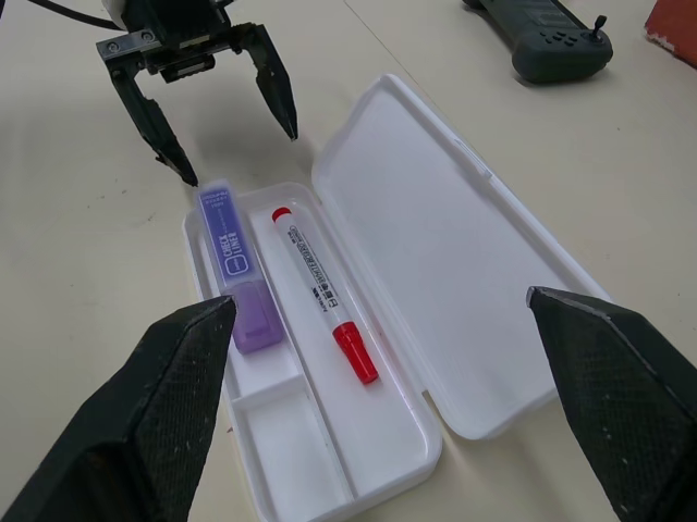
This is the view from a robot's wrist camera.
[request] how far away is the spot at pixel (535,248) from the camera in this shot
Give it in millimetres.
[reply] 179mm
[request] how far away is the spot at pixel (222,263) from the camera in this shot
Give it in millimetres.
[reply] 252mm
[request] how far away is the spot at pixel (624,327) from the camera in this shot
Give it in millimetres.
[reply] 72mm
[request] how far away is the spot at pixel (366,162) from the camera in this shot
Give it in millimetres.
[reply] 264mm
